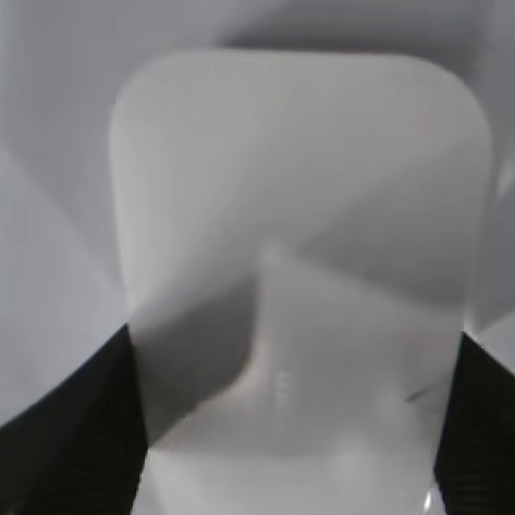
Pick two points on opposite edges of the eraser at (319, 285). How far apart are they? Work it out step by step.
Real size: about 6.1 cm
Opposite edges: (124, 285), (465, 285)
Size in pixels = 465 - 124 = 341 px
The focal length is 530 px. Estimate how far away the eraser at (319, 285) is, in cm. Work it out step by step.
Distance = focal length * real size / size in pixels = 530 * 6.1 / 341 = 9.5 cm
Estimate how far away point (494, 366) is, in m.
0.093
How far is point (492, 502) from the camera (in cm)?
7.9
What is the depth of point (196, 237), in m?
0.093
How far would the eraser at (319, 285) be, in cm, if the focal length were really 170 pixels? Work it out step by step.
Distance = focal length * real size / size in pixels = 170 * 6.1 / 341 = 3.0 cm
